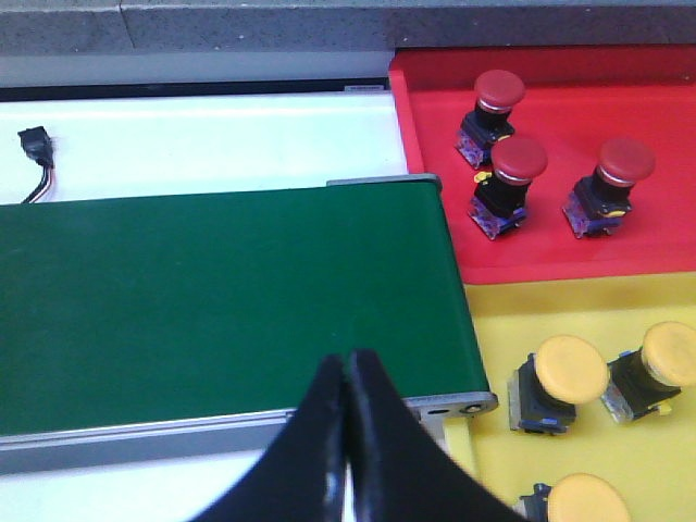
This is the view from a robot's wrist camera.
[request] Is the red button at (498, 87) more than 7.2 centimetres in width?
[A] Yes
[B] No
[reply] B
[request] Looking at this photo, what's the depth of the red tray at (591, 95)?
[A] 52.0 centimetres
[B] 94.3 centimetres
[reply] A
[request] Estimate the camera's range to the yellow-capped button at (571, 369).
[A] 15.9 centimetres
[B] 28.4 centimetres
[C] 90.7 centimetres
[D] 50.7 centimetres
[reply] B
[request] How much distance separates the camera from the yellow tray at (646, 457)?
[A] 33.1 centimetres
[B] 17.6 centimetres
[reply] A
